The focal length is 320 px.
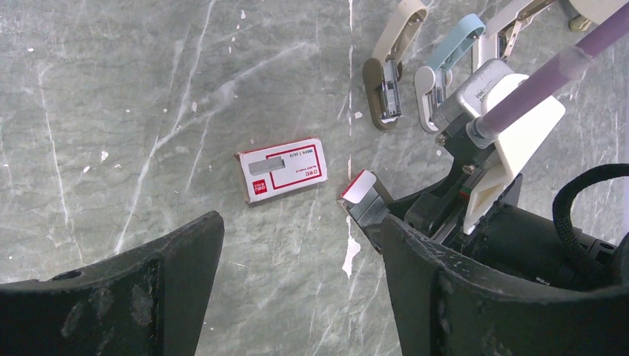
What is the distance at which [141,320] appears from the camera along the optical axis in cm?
7.9

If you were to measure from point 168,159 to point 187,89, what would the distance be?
0.052 meters

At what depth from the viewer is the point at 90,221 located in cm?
20.5

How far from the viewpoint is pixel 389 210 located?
0.302 m

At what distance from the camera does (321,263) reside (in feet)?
0.937

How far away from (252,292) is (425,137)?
0.760 feet

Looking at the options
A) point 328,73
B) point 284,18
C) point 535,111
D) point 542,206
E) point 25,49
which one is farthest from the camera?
point 542,206

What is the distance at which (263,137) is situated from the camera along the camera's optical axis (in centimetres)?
25.8

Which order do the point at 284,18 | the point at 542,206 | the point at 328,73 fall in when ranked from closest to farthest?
the point at 284,18 → the point at 328,73 → the point at 542,206

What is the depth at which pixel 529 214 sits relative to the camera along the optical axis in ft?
0.621

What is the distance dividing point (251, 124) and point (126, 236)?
119 mm

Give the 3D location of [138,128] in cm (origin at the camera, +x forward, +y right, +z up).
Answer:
(21.6, -11.9, 3.5)

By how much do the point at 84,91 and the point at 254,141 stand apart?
115mm

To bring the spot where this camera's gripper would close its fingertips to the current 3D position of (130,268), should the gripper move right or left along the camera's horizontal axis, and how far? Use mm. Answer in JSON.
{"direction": "left", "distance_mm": 40}

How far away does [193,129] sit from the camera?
9.16 inches

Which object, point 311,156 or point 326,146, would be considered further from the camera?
point 326,146

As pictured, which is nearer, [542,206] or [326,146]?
[326,146]

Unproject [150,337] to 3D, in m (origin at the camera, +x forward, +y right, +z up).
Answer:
(0.083, -0.043, -0.042)

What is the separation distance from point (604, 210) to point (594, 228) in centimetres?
4.7

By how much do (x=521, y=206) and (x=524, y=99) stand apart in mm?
368

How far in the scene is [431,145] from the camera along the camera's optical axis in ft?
1.131

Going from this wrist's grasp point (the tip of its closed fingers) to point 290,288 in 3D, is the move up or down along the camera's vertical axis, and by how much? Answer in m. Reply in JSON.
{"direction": "down", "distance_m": 0.074}

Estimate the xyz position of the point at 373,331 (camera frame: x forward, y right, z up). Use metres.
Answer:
(0.315, 0.059, -0.150)

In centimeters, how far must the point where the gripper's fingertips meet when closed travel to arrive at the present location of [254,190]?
9.8

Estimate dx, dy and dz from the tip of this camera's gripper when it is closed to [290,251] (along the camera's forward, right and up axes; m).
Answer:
(0.122, -0.014, -0.043)

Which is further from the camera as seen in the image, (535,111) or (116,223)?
(116,223)

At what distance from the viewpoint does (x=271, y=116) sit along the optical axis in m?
0.260
